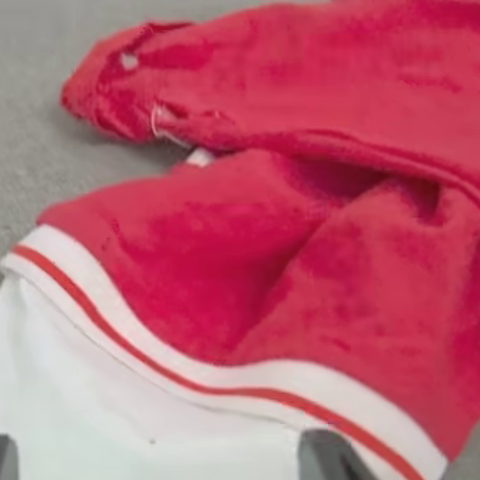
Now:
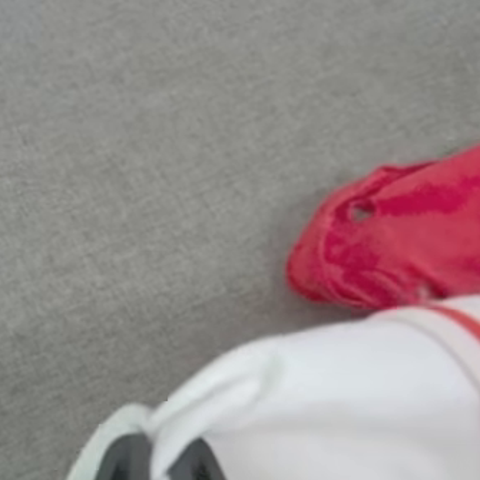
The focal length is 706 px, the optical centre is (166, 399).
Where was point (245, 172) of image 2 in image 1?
[38, 54]
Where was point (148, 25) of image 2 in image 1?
out of view
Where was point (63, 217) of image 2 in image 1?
out of view
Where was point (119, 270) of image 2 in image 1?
out of view
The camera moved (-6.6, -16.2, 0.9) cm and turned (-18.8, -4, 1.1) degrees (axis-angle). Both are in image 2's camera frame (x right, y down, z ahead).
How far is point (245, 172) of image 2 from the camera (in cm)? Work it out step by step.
Match in image 1: (38, 54)
Lens distortion: small
With the camera's turn undone = (38, 54) rotated by (18.8, 4, -1.1) degrees = (51, -293)
Parallax in y = -293 − 172 = -465 px
Pixels from centre = -293 − 399 = -692 px
Depth = (focal length × move down − pixels from centre × move ahead) / parallax = (706 × (-16.2) − (-692) × 0.9) / (-465) = (-11437.2 − (-622.8)) / (-465) = -10814.4 / (-465) = 23.3 cm
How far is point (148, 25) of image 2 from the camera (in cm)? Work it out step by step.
Match in image 1: out of view, so can't triangulate
Depth ≈ 25.5 cm
